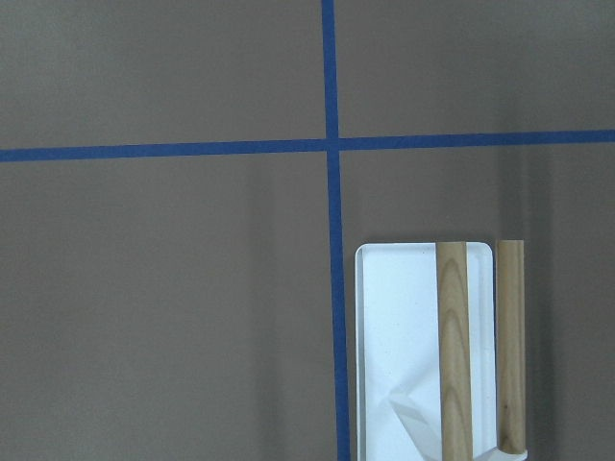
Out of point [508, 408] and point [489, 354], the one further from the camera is point [489, 354].
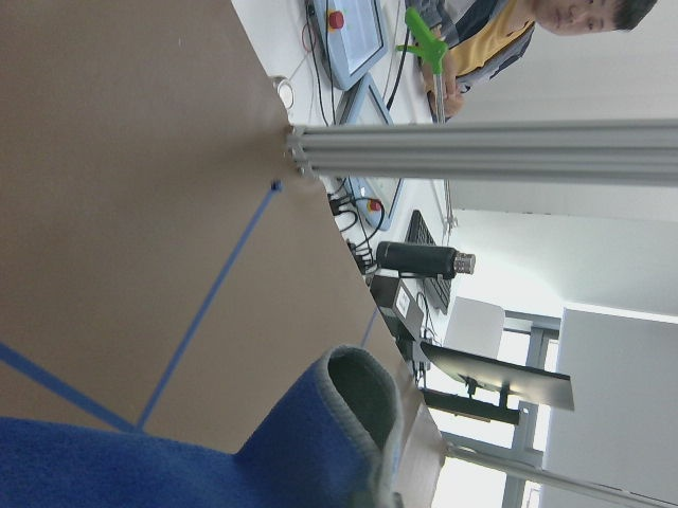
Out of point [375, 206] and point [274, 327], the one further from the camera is point [375, 206].
